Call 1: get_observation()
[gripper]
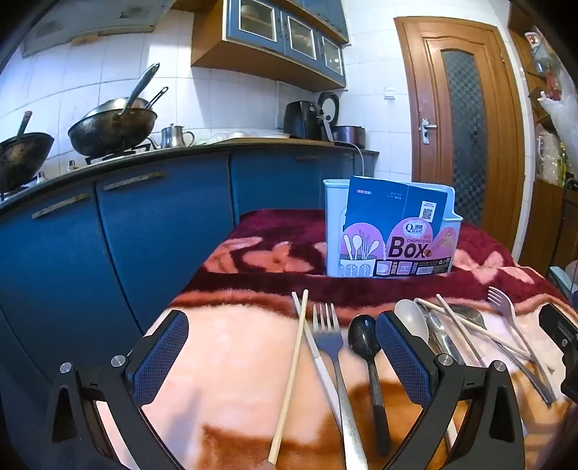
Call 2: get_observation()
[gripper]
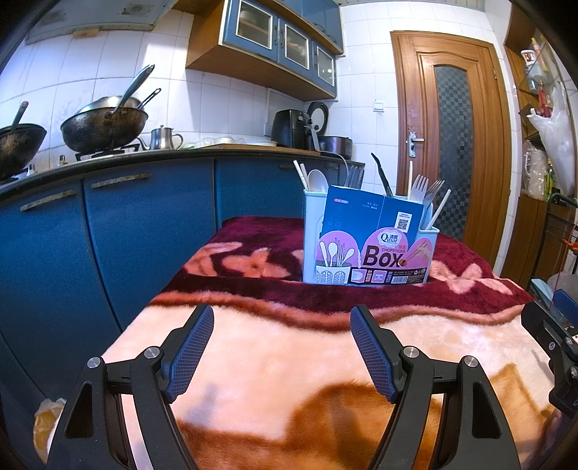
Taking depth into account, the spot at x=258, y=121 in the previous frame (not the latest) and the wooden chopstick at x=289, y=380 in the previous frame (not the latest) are 1393 millimetres apart.
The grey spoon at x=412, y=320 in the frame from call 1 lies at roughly 166 millimetres from the camera.
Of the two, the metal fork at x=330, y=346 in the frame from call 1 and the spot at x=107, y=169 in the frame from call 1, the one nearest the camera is the metal fork at x=330, y=346 in the frame from call 1.
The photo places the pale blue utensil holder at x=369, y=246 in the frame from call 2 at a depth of 247 millimetres.
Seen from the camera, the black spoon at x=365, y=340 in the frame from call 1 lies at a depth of 154 millimetres.
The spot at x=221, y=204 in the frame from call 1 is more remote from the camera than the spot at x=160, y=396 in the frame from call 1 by 503 millimetres.
